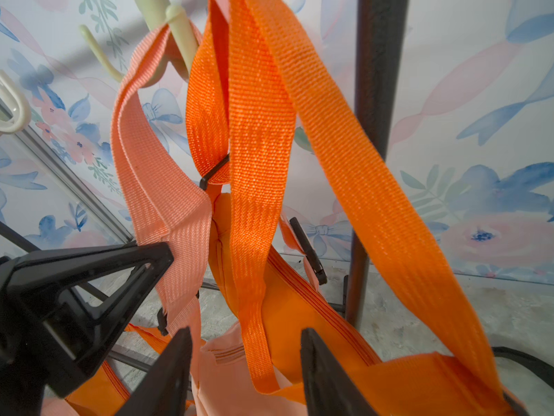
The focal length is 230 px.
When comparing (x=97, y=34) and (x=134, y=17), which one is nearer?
(x=134, y=17)

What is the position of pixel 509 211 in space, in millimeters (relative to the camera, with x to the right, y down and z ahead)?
(338, 5, 387)

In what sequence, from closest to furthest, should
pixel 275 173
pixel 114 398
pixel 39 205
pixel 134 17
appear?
pixel 275 173 → pixel 134 17 → pixel 114 398 → pixel 39 205

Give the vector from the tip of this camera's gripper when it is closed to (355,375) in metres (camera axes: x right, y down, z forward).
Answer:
(0.056, 0.040, 0.047)

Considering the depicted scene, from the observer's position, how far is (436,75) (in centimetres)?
29.4

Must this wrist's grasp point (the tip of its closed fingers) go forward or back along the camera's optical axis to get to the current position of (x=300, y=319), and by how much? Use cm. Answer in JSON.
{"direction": "forward", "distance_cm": 9.5}

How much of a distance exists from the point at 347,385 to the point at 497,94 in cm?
36.1

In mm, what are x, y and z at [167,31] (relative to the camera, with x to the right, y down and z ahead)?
(-46, -69, 93)

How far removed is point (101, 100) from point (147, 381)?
0.538 meters

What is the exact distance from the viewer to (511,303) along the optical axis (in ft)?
1.426

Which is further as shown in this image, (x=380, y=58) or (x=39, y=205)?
(x=39, y=205)

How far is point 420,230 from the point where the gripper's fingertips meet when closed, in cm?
8.3

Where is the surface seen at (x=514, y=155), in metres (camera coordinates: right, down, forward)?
(0.297, -0.061, 0.334)

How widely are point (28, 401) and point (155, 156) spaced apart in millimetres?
127

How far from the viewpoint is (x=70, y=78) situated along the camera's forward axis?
403 millimetres

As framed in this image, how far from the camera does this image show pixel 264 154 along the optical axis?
10.4 centimetres

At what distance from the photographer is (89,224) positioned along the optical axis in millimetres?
680

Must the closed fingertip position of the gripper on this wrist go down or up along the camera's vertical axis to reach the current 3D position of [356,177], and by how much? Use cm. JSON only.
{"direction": "up", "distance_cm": 6.3}

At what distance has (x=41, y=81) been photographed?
16.47 inches

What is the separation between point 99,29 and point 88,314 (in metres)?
0.420

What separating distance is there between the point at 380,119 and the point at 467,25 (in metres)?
0.249

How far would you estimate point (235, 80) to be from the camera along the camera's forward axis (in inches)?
3.56

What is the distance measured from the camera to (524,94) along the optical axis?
0.290 metres

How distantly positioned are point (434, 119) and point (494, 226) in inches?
8.28

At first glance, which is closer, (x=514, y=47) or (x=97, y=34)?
(x=514, y=47)

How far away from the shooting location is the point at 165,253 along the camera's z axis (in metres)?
0.155

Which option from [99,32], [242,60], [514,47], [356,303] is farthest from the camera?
[99,32]
